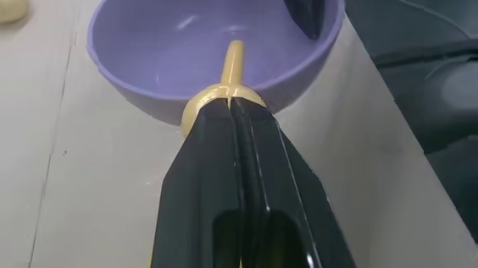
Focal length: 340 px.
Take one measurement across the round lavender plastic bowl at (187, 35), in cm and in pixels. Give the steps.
Physical size: about 12.9 cm
Edge pixels: (88, 48), (342, 17)
Apparent size = sqrt((342 - 88)^2 + (48 - 17)^2) = 256 px
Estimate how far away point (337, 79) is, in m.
0.356
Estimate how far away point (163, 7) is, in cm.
22.5
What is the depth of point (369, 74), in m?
0.353
